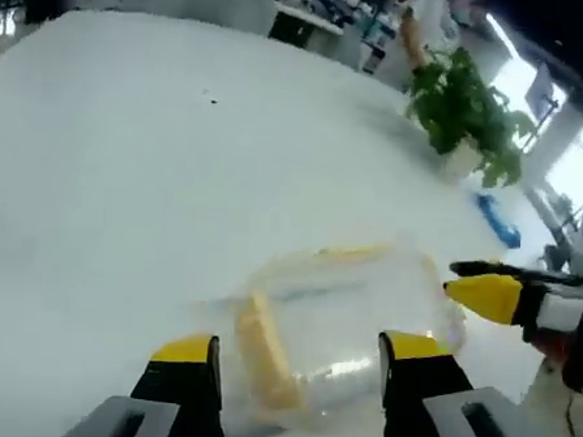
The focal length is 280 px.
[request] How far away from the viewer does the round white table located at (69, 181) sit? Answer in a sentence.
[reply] The camera sees the round white table located at (69, 181) at a depth of 0.203 m.
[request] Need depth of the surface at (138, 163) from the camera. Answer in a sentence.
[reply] Measured from the camera, the surface at (138, 163) is 0.257 m away.
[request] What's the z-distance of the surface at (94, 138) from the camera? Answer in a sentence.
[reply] The estimated depth of the surface at (94, 138) from the camera is 0.249 m.
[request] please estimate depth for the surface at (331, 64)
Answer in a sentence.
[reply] In camera coordinates, the surface at (331, 64) has a depth of 0.942 m.
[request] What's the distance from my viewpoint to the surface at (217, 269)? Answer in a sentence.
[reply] The scene depth at the surface at (217, 269) is 0.224 m.
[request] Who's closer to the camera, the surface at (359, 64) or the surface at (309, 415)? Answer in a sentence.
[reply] Of the surface at (309, 415) and the surface at (359, 64), the one nearer the lens is the surface at (309, 415).
